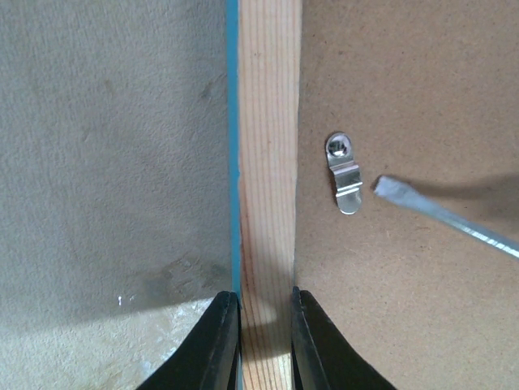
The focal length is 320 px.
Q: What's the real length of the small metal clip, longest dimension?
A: 0.024 m
